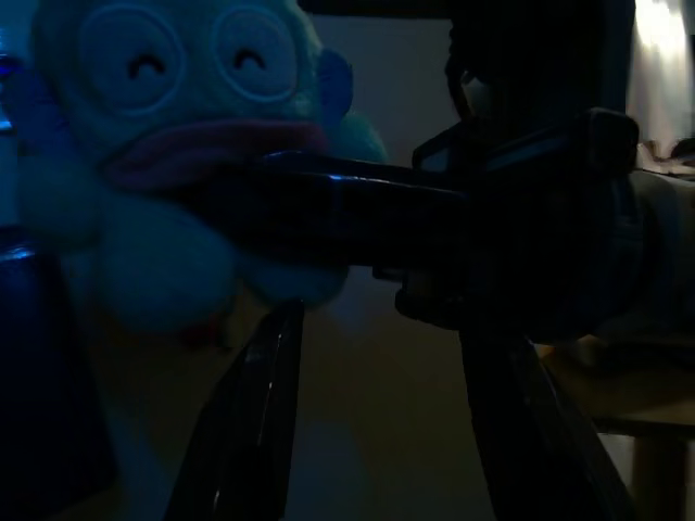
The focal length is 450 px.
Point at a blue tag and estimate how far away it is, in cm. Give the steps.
Location: (333, 70)
Opposite edges: (335, 52), (335, 124)
Size in the image = 124 − 52 = 72 px
Real size ≈ 2.0 cm
Distance = focal length × real size / size in the image = 450 × 2.0 / 72 = 12.5 cm
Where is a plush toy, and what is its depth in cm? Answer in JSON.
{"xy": [169, 89], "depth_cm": 10.4}
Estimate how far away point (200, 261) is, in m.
0.110
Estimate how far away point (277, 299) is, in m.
0.120
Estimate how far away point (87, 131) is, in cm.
10.5
